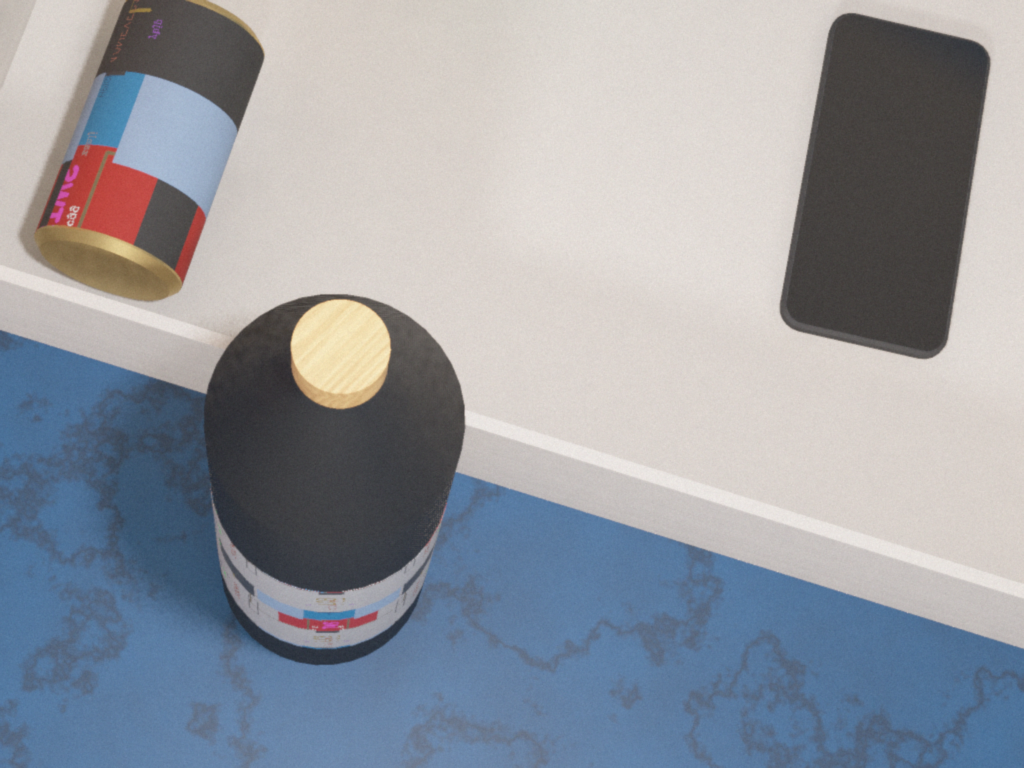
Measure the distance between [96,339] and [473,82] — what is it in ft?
0.708

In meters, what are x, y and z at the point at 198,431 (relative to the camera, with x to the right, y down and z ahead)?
(-0.137, 0.021, 1.010)

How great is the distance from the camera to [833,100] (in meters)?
1.073

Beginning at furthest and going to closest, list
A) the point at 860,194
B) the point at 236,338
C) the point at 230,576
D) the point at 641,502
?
the point at 860,194, the point at 641,502, the point at 230,576, the point at 236,338

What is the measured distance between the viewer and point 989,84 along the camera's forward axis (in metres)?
1.092

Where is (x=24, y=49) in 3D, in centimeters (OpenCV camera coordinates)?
(-22.2, -15.2, 105.1)

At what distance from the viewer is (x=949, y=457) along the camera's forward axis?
1.037 meters

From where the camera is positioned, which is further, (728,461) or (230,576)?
(728,461)

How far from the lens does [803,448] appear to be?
1031 millimetres

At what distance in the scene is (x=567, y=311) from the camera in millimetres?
1039

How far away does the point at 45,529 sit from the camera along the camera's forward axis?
3.253ft

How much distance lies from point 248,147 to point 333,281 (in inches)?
2.93

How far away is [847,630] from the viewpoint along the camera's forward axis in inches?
39.86

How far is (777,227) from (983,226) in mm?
97

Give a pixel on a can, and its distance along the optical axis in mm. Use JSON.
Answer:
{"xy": [150, 147], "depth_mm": 973}

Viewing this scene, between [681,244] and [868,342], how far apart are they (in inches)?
3.76

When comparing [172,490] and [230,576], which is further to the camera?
[172,490]

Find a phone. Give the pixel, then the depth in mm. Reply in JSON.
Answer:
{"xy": [886, 187], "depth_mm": 1063}

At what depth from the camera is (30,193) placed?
40.60 inches
